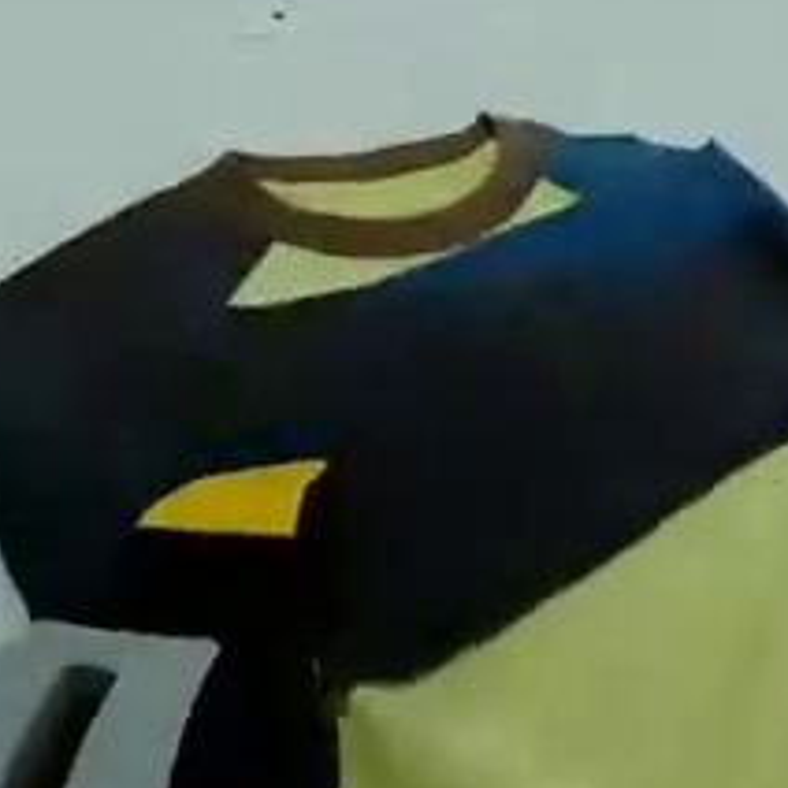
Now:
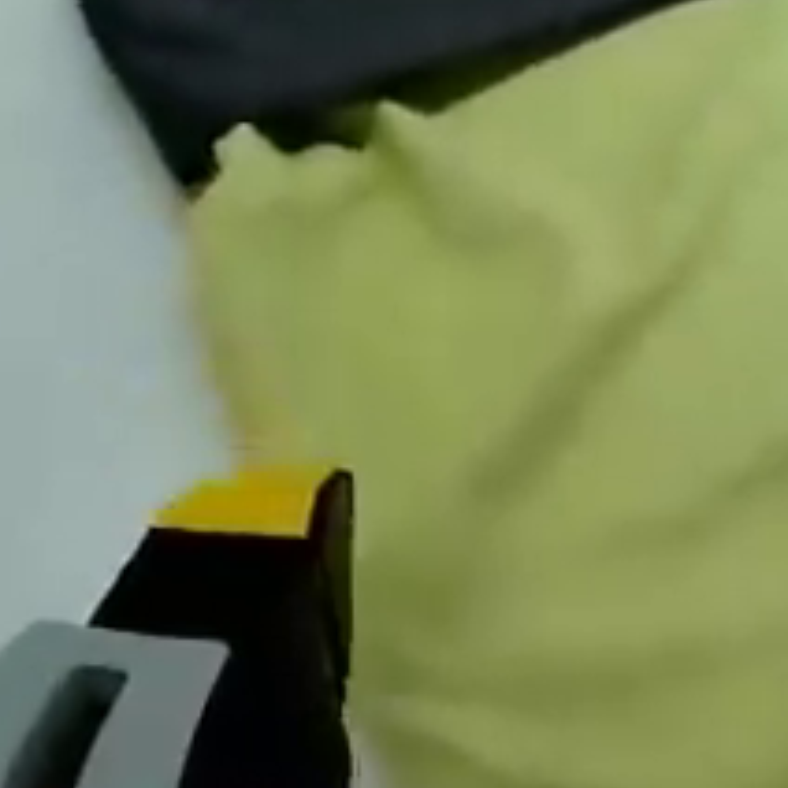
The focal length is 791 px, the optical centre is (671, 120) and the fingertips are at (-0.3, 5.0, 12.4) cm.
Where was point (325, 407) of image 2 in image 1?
out of view
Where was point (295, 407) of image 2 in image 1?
out of view
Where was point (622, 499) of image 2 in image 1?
out of view
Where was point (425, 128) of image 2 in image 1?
[413, 709]
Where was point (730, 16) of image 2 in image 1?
out of view
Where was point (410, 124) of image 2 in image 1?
[395, 710]
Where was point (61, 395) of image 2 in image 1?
out of view
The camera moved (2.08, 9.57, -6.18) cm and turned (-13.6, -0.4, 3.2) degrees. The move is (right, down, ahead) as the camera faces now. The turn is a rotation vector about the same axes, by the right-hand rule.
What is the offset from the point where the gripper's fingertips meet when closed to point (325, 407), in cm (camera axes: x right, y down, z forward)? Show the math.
In image 1: out of view, so can't triangulate
Estimated depth: about 15.1 cm
Right of the camera: about -7.5 cm
Down from the camera: about 6.2 cm
Offset = (right, down, depth) - fingertips = (-7.5, 6.2, 15.1) - (-0.3, 5.0, 12.4) = (-7.2, 1.2, 2.7) cm
Between the fingers? no
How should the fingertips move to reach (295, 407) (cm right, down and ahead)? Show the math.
In image 1: out of view, so can't triangulate
Estimated depth: about 14.8 cm
Right of the camera: about -8.1 cm
Down from the camera: about 6.2 cm
Offset = (right, down, depth) - fingertips = (-8.1, 6.2, 14.8) - (-0.3, 5.0, 12.4) = (-7.8, 1.2, 2.4) cm
Between the fingers? no
